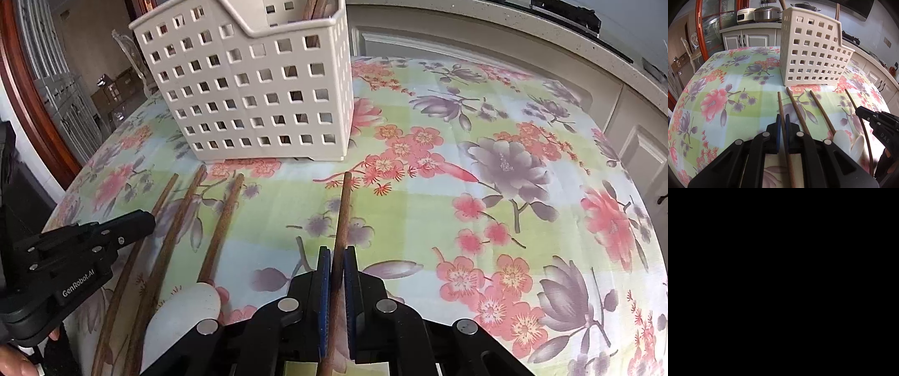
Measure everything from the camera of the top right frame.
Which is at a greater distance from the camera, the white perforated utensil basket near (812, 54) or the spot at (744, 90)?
The spot at (744, 90).
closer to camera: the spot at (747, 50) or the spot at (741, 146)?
The spot at (741, 146).
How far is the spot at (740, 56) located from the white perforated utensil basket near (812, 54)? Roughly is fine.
~256 millimetres.
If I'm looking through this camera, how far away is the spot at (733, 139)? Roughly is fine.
~106 millimetres.
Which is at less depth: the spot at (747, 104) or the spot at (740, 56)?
The spot at (747, 104).
